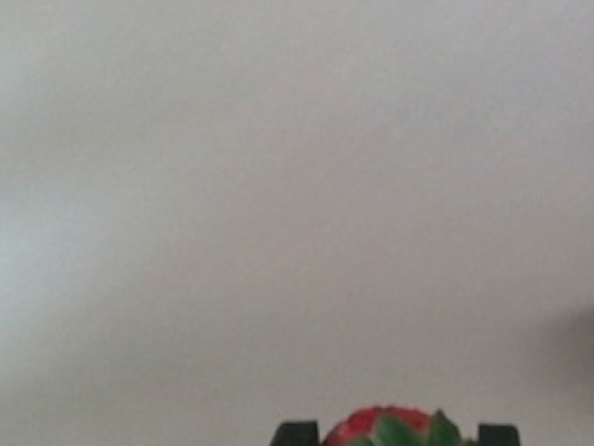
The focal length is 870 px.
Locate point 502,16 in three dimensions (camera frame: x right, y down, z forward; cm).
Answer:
(5.0, -5.0, 20.4)

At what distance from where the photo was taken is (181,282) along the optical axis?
28.6cm

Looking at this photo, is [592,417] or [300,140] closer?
[592,417]

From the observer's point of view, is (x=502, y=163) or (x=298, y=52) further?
(x=298, y=52)

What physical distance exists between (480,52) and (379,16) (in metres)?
0.029

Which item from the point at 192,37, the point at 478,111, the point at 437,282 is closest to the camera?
the point at 478,111

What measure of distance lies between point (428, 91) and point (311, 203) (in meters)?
0.050

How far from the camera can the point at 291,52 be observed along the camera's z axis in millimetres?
240

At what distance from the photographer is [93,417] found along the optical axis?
0.328 m

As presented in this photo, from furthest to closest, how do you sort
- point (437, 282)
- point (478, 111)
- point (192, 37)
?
1. point (192, 37)
2. point (437, 282)
3. point (478, 111)

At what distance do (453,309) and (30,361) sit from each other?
0.170m

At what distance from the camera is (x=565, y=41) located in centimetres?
19.8

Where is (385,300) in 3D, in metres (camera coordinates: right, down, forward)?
(0.025, 0.022, 0.247)

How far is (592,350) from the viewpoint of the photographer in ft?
0.712

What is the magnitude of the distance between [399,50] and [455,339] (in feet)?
0.261

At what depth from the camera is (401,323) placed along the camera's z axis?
0.808 ft

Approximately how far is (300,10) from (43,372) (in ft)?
0.566

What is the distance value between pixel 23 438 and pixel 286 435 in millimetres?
222

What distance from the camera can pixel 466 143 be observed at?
219 mm

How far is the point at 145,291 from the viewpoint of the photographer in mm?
296

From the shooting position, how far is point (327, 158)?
24.3cm

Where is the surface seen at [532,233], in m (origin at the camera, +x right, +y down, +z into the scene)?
(0.060, 0.003, 0.217)

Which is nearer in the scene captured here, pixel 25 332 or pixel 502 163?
pixel 502 163
